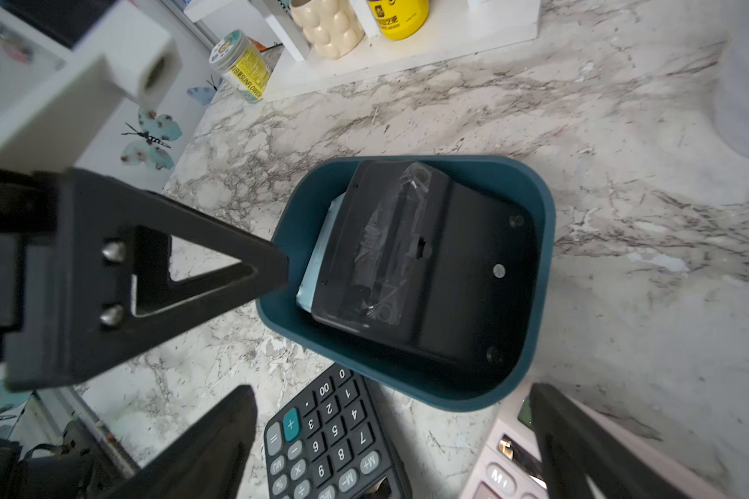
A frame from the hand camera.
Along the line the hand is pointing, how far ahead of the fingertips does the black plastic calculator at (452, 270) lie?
approx. 9.8 cm
